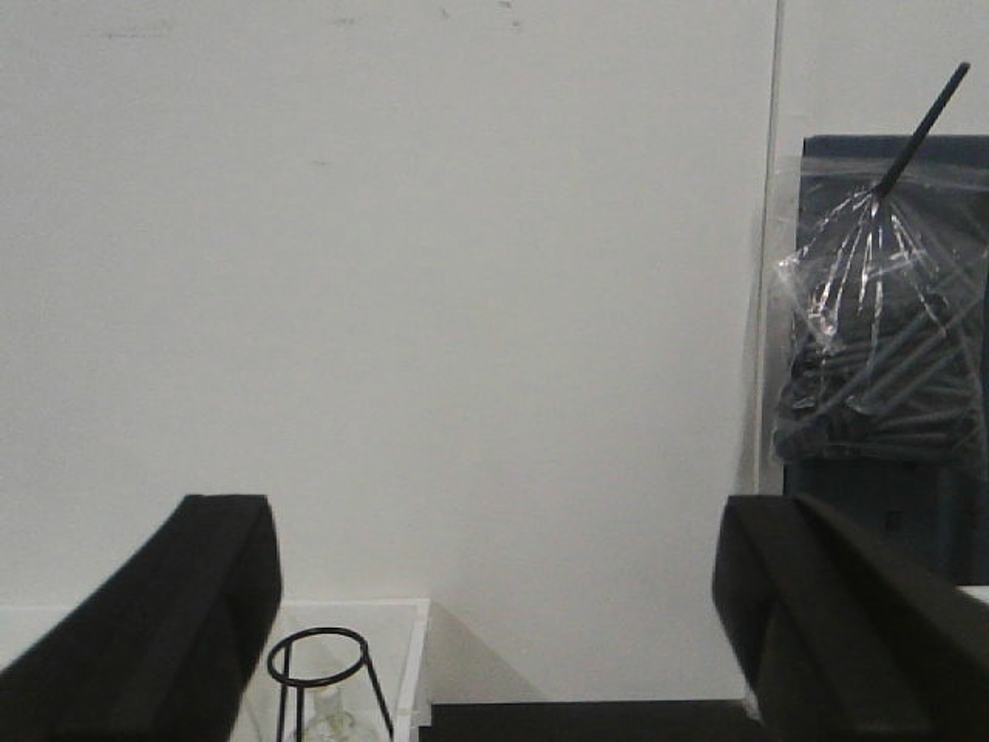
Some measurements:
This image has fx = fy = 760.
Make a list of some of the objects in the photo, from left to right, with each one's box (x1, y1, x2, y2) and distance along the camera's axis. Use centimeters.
1. white box: [0, 598, 430, 742], 74.8 cm
2. black wire ring stand: [267, 628, 394, 742], 60.9 cm
3. clear plastic bag: [773, 159, 989, 479], 64.6 cm
4. black rod: [873, 62, 970, 199], 64.9 cm

